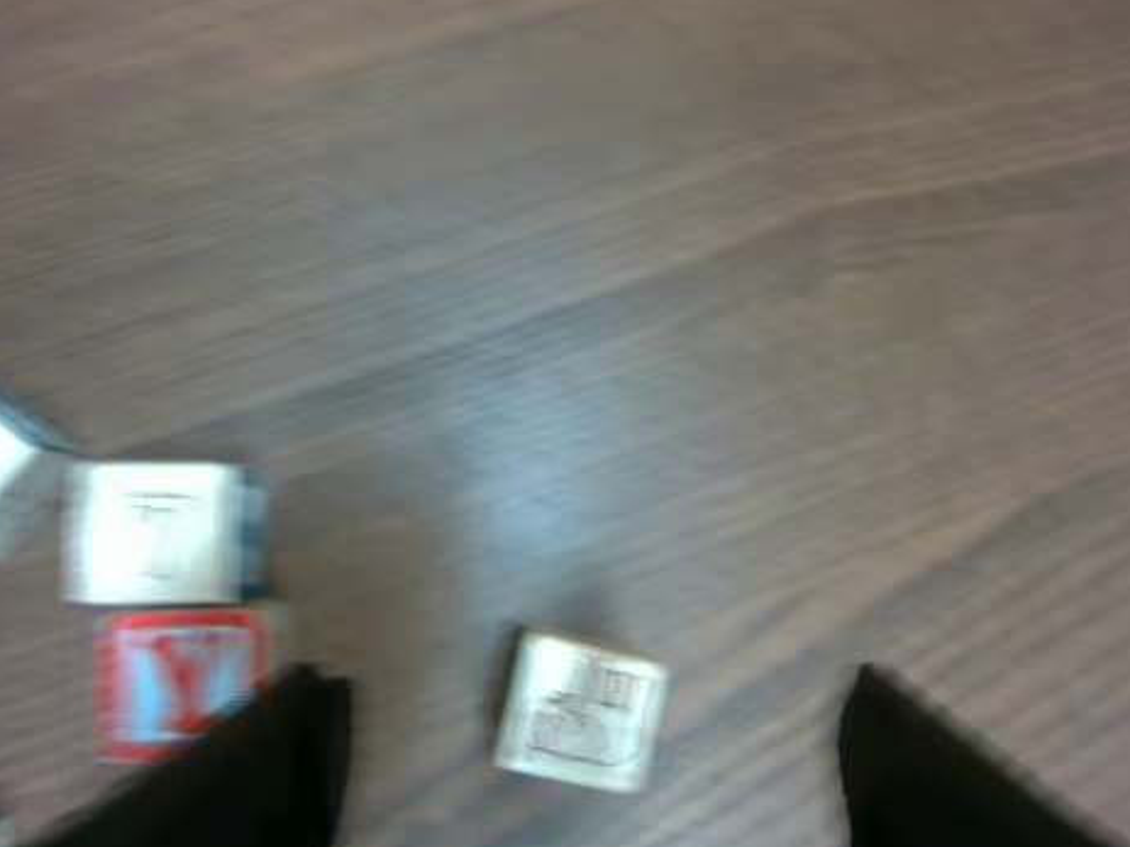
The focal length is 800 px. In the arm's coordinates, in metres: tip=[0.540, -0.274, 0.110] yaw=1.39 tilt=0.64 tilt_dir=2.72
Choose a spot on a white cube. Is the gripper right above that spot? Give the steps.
White cube: pixel (586, 692)
Going straight down, the gripper lands at: (483, 625)
Gap right in the picture ≈ 0.021 m
Gap up in the picture ≈ -0.011 m
Picture right, in the arm's axes = (cos(yaw), sin(yaw)) = (cos(1.39), sin(1.39)) = (0.180, 0.984)
Picture up, in the arm's axes = (-sin(yaw), cos(yaw)) = (-0.984, 0.180)
Move = gap right × picture right + gap up × picture up = 0.021 × (0.180, 0.984) + (-0.011) × (-0.984, 0.180) = (0.015, 0.019) m
Goal = tip + move = (0.540, -0.274) + (0.015, 0.019) = (0.555, -0.255) m
Distance to move = √(0.015² + 0.019²) = 0.024 m
Lined up (within 0.02 m)? 0.024 ≥ 0.02, so no
